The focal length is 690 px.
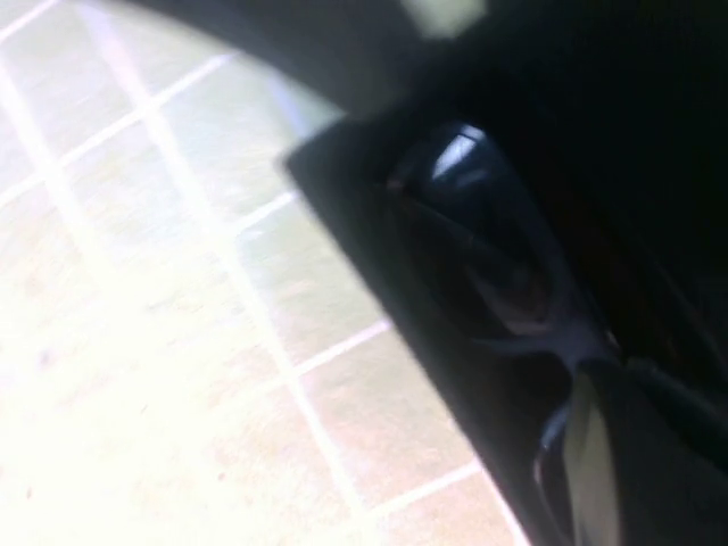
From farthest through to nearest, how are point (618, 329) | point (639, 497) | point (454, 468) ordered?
1. point (454, 468)
2. point (618, 329)
3. point (639, 497)

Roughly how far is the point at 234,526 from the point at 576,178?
0.485 feet

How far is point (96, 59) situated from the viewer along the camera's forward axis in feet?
0.778

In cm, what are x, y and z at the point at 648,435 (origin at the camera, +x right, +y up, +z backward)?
(3.5, -1.8, -8.4)

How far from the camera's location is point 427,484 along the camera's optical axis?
0.210 metres

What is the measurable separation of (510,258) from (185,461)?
0.124m

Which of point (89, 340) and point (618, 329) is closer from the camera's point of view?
point (618, 329)

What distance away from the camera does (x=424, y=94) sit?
18.5 centimetres

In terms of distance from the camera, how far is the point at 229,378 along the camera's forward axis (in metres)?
0.221

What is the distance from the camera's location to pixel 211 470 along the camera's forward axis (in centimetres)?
22.3

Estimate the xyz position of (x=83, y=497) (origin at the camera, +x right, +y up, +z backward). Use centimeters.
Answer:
(-9.2, -6.9, -23.0)

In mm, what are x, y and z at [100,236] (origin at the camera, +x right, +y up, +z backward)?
(-88, 17, -233)

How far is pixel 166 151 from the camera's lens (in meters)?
0.232

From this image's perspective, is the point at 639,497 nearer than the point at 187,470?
Yes

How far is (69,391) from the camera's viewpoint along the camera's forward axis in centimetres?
23.2

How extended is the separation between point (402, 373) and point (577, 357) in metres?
0.056

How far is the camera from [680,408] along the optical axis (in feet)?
0.309

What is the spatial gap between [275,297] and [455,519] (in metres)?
0.087

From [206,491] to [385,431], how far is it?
62 mm

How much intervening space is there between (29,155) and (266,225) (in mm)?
89

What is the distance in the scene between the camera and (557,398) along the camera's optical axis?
174mm

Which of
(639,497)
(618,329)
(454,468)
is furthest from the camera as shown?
(454,468)

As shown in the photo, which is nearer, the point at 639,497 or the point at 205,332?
the point at 639,497
